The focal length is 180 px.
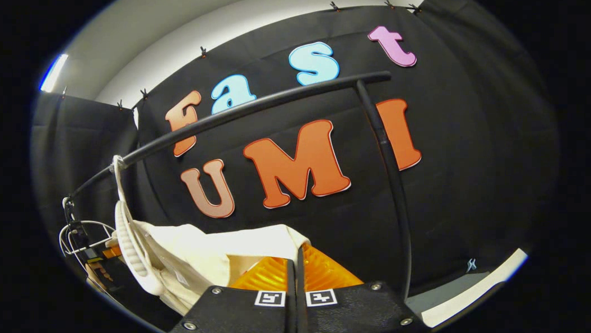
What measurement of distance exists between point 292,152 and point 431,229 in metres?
0.762

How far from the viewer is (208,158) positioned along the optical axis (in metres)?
0.777

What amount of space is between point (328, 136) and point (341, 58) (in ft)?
1.406

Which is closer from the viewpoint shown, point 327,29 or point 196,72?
point 327,29

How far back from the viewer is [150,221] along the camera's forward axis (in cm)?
81.5

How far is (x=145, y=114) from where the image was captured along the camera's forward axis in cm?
88.2

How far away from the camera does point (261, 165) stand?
0.708 metres

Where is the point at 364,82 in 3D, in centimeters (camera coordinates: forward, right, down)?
(22.2, 10.3, -13.9)

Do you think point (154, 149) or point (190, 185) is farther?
point (190, 185)

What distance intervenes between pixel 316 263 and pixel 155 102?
53.84 inches

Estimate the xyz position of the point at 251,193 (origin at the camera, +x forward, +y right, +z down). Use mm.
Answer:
(740, -188, 133)

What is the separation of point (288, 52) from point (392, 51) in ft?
1.684

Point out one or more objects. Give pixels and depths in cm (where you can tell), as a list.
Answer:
- black clothes rail (267,103): 21.7 cm
- white hanger (127,237)

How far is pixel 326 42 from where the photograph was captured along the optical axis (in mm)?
653

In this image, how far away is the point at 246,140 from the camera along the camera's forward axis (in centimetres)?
73.1

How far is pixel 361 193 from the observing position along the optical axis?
65.1 cm

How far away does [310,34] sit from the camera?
26.19 inches

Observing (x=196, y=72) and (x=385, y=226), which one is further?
(x=196, y=72)
